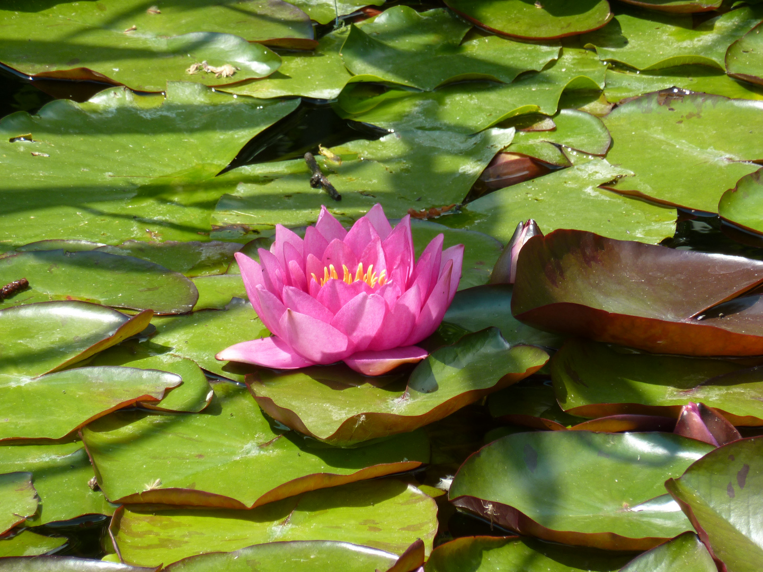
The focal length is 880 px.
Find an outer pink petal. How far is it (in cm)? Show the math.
Pixel: (264, 354)
Edge pixels: (215, 355), (313, 364)
Size in the image = √((313 − 215)² + (364 − 355)²) = 98 px
Physical size ≈ 4.5 cm
Depth = focal length × physical size ÷ size in the image = 880 × 4.5 ÷ 98 = 40.4 cm
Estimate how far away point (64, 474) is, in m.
0.389
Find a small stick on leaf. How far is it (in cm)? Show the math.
Pixel: (320, 178)
Edge pixels: (304, 154), (336, 200)
Size in the image = √((336 − 304)² + (200 − 154)²) = 56 px
Physical size ≈ 3.6 cm
Depth = focal length × physical size ÷ size in the image = 880 × 3.6 ÷ 56 = 56.6 cm
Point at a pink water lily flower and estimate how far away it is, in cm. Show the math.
Pixel: (348, 296)
Edge pixels: (218, 355), (460, 273)
Size in the image = √((460 − 218)² + (355 − 273)²) = 256 px
Physical size ≈ 11.7 cm
Depth = focal length × physical size ÷ size in the image = 880 × 11.7 ÷ 256 = 40.2 cm
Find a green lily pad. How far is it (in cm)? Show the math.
Pixel: (228, 456)
Edge pixels: (88, 450), (426, 459)
Size in the image = √((426 − 88)² + (459 − 450)²) = 338 px
Physical size ≈ 14.7 cm
Depth = focal length × physical size ÷ size in the image = 880 × 14.7 ÷ 338 = 38.3 cm
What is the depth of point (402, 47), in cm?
71.2
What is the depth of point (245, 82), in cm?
67.8
